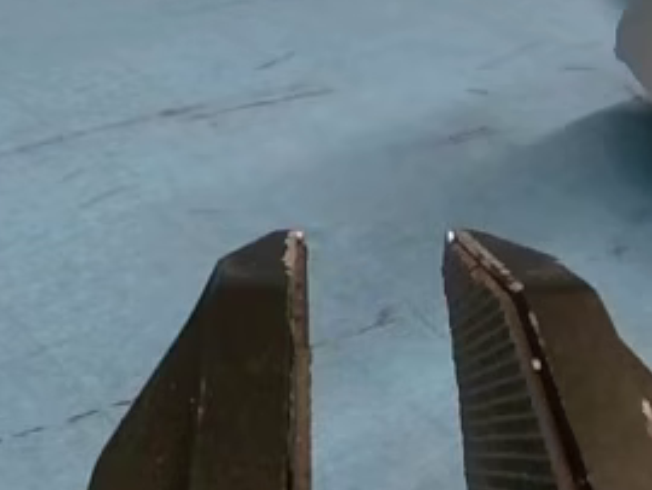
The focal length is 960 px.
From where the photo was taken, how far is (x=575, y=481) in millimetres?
66

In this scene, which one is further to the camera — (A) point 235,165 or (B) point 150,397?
(A) point 235,165

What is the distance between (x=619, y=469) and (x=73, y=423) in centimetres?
9.7

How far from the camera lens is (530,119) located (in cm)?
24.3

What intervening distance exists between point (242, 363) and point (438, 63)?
207mm

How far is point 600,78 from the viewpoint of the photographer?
26.7 centimetres

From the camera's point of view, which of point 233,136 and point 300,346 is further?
point 233,136

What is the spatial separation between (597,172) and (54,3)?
17.7cm

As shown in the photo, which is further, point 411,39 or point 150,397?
point 411,39

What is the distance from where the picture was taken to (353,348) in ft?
0.525

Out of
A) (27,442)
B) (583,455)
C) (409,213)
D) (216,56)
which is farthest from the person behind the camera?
(216,56)

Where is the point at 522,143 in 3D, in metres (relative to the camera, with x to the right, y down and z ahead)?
(0.048, -0.025, 0.230)

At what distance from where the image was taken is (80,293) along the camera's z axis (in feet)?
0.557

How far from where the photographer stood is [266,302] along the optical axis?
0.269 ft

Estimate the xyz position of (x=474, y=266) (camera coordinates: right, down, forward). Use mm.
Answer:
(14, 2, 91)

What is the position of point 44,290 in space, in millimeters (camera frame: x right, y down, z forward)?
(-51, 8, 170)

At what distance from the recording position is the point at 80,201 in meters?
0.196

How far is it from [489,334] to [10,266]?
117mm

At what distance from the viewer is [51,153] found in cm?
21.1

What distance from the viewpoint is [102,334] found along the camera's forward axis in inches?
6.32

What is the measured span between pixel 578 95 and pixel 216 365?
0.669 feet

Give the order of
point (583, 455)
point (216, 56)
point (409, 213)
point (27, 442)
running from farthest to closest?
point (216, 56), point (409, 213), point (27, 442), point (583, 455)
